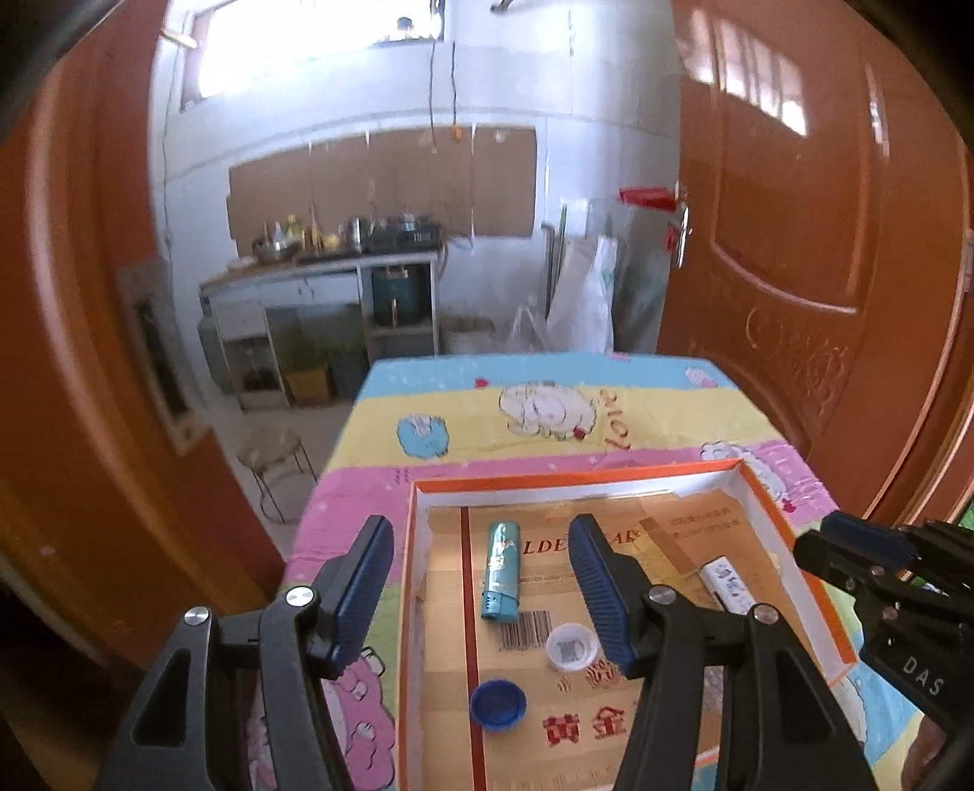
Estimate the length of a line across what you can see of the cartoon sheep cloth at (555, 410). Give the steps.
Physical span ~ 11.1 cm
Endpoints: (499, 405), (596, 415)
Apparent span = sqrt((596 - 499)**2 + (415 - 405)**2) = 98 px
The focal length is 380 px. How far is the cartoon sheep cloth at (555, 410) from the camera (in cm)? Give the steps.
Depth = focal length * physical span / apparent span = 380 * 11.1 / 98 = 43.0 cm
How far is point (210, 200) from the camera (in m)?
1.508
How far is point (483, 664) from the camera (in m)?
0.187
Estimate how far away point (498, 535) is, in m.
0.259
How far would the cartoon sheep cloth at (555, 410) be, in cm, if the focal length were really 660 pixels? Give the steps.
Depth = focal length * physical span / apparent span = 660 * 11.1 / 98 = 74.8 cm
